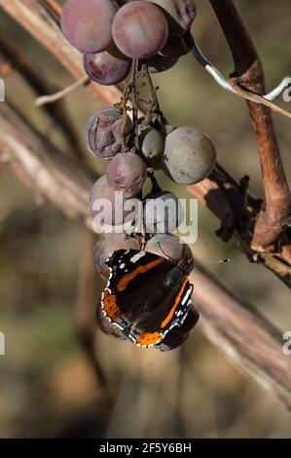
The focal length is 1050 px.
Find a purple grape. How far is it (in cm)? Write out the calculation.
Location: (189, 156)
Edges: (186, 128), (191, 183)
Size in pixels = √((191 − 186)² + (183 − 128)²) = 55 px
Real size ≈ 1.6 cm
Depth = focal length × real size ÷ size in pixels = 1050 × 1.6 ÷ 55 = 30.5 cm
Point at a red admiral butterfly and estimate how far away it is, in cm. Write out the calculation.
Location: (146, 295)
Edges: (137, 250), (155, 345)
Size in pixels = √((155 − 137)² + (345 − 250)²) = 97 px
Real size ≈ 2.9 cm
Depth = focal length × real size ÷ size in pixels = 1050 × 2.9 ÷ 97 = 31.4 cm
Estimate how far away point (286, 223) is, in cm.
34.9
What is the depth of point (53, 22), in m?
0.410
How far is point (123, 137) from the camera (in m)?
0.290
